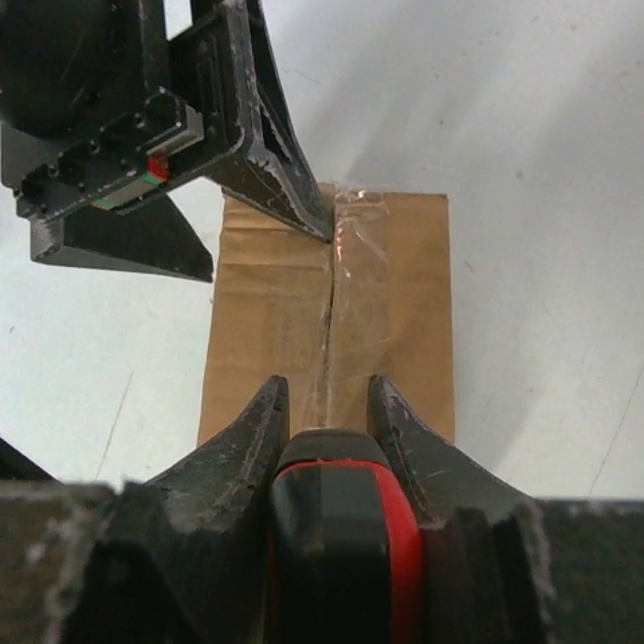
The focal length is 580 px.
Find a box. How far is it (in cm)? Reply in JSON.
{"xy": [404, 309], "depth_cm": 24.6}
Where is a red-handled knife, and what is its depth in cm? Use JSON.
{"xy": [342, 538], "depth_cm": 7.1}
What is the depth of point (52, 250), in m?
0.215
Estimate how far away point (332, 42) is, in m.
0.424
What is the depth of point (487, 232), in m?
0.375
